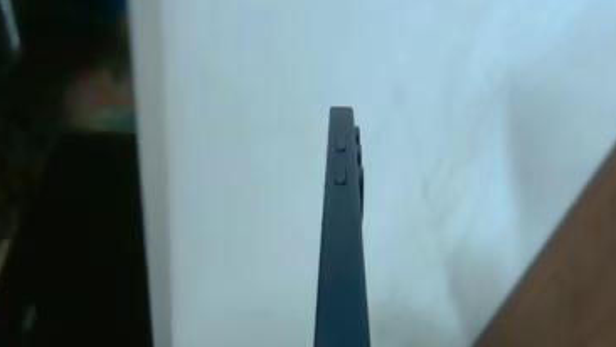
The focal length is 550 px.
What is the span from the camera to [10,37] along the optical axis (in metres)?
2.848

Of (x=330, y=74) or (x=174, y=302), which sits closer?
(x=330, y=74)

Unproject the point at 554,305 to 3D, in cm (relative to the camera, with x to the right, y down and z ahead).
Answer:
(23.7, 12.7, 50.3)

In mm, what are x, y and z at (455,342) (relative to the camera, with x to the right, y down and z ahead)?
(186, 213, 667)

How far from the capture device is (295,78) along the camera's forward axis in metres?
0.395

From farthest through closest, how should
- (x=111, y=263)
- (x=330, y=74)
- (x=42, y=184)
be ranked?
(x=42, y=184)
(x=111, y=263)
(x=330, y=74)

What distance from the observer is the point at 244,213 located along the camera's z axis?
489 mm

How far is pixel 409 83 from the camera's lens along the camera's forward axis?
1.311ft

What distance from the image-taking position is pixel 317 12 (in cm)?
36.0

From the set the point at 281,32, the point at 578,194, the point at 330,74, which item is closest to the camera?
the point at 281,32

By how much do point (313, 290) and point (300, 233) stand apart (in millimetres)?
94

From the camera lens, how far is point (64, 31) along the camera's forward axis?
293.7 centimetres

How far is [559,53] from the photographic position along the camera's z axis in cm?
38.4

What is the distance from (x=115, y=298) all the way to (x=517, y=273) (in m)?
0.825

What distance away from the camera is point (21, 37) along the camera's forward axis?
9.366 ft

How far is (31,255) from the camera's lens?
1126 millimetres

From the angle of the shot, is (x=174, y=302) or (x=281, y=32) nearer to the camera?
(x=281, y=32)

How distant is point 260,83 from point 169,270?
23.8cm

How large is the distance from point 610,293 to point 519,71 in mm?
202

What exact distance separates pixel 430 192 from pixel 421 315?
20.4cm

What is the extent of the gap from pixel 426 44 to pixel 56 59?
2.886 metres

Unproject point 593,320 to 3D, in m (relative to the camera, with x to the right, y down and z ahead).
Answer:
(0.245, 0.127, 0.446)

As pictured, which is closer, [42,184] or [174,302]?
[174,302]
